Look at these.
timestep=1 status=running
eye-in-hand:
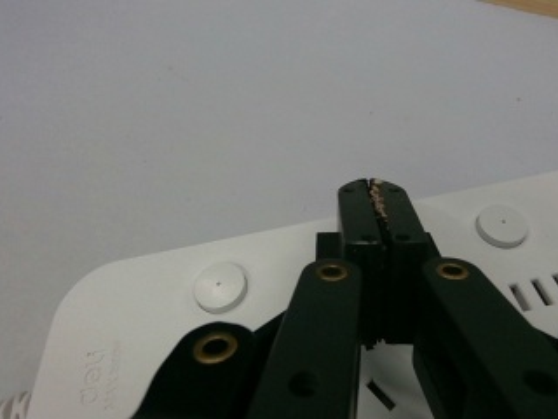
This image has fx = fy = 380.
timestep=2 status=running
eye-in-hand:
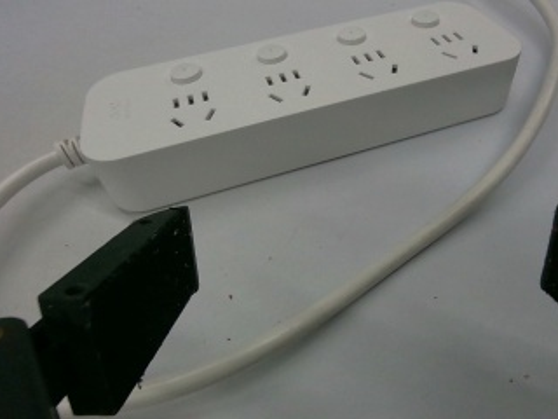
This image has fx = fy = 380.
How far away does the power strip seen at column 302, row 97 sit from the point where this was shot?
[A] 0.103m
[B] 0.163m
[B]
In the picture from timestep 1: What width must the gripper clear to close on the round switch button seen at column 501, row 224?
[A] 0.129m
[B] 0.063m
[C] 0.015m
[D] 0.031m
[C]
